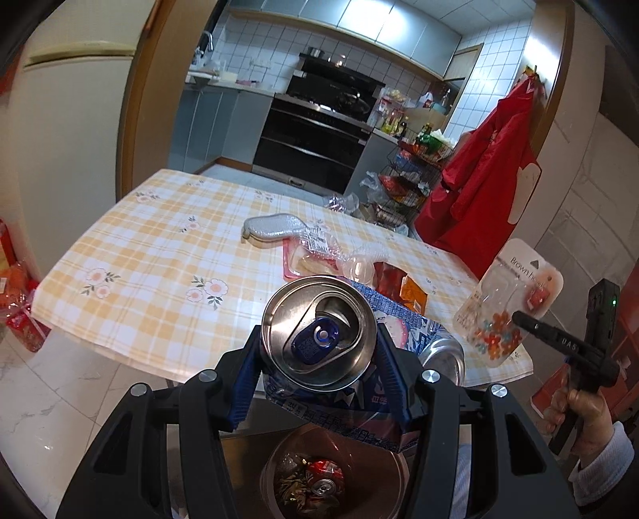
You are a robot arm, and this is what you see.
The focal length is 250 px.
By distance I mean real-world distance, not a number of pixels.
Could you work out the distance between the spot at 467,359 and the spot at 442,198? roughly 32.6 inches
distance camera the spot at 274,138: Somewhere near 76.7 inches.
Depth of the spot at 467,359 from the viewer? I'd estimate 17.6 inches.
